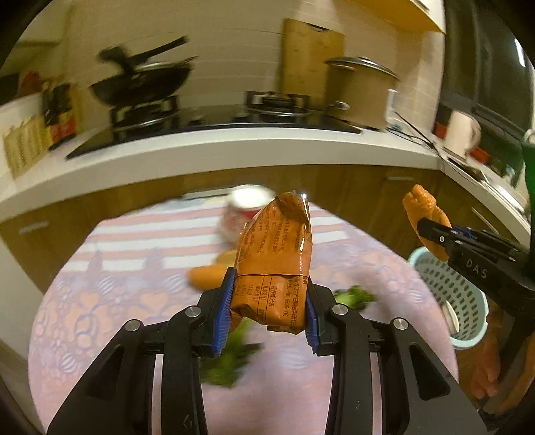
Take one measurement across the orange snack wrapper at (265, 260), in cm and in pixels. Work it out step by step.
Physical size ≈ 4.1 cm
Edge pixels: (235, 258), (310, 265)
Size in the image = √((310 - 235)² + (265 - 258)²) = 75 px
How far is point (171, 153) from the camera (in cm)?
28.1
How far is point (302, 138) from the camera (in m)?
0.342
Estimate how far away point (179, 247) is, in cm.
26.1
